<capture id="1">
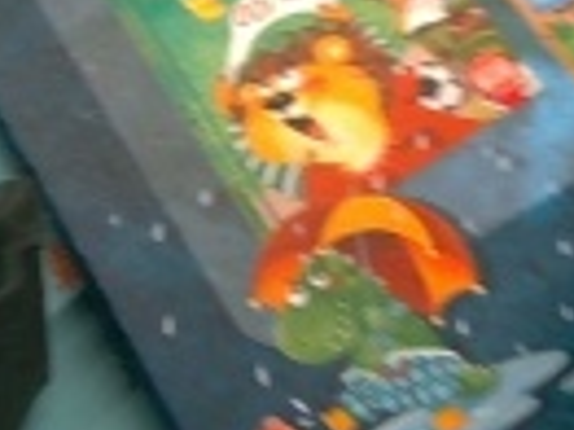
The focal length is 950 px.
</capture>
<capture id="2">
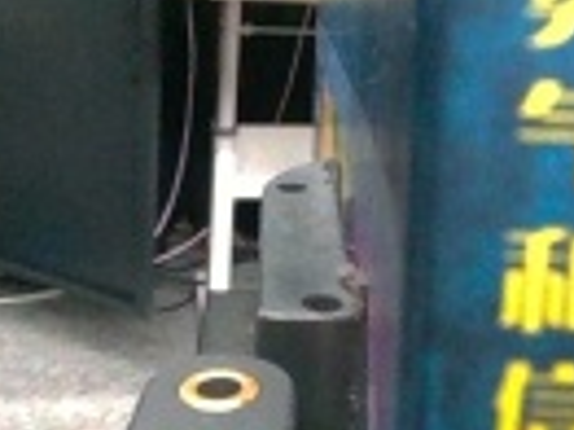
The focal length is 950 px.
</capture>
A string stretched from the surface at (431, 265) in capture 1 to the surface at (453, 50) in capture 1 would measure 1.2 in.
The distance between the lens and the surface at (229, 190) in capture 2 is 71.0 in.
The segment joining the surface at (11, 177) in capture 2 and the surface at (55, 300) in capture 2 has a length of 12.4 in.
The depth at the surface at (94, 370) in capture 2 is 68.4 in.
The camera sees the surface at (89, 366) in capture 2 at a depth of 68.7 in.
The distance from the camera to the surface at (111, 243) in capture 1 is 3.9 in.
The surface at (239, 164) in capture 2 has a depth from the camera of 71.9 in.
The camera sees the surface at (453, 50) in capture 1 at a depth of 4.7 in.
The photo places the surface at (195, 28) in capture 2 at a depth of 71.1 in.
